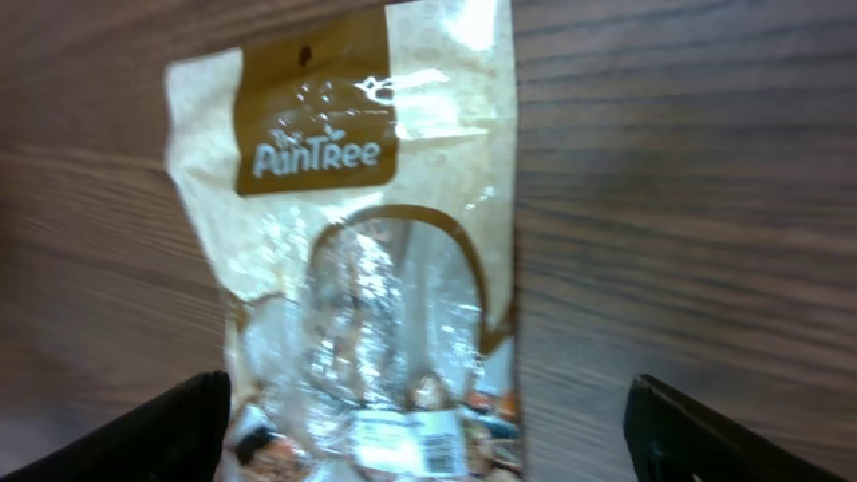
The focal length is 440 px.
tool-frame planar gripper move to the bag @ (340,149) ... left: 0.03 m / up: 0.03 m
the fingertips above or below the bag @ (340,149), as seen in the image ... below
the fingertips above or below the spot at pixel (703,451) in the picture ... above
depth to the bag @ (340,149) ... 0.17 m
